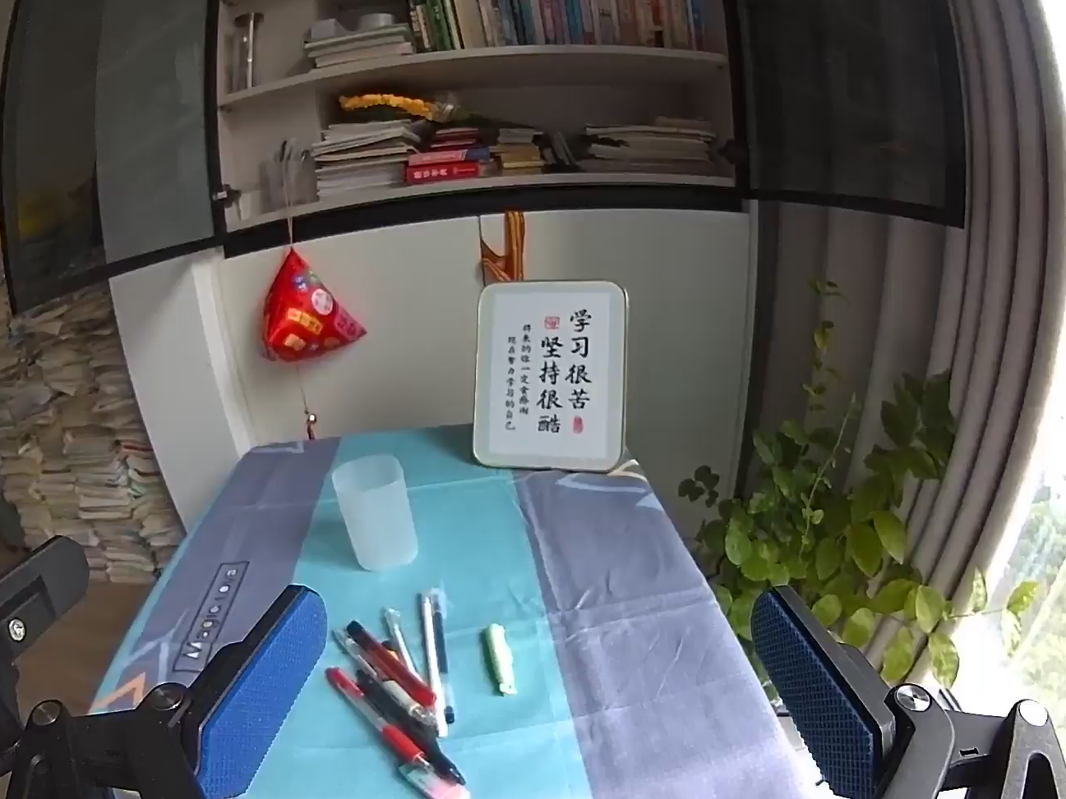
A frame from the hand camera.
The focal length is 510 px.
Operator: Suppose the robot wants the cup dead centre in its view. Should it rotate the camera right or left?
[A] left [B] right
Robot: A
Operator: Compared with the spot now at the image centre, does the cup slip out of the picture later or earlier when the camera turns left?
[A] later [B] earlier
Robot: A
